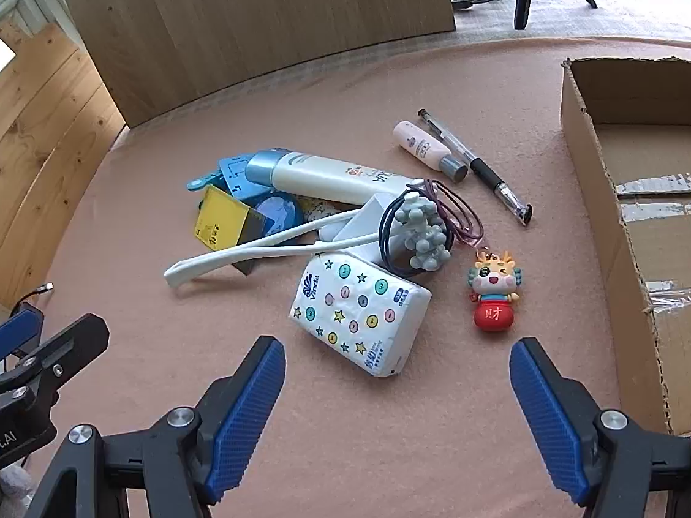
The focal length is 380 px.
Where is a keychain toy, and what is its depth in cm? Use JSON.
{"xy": [494, 277], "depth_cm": 21.1}
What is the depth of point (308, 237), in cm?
28.3
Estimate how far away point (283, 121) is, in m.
0.379
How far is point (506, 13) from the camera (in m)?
0.421
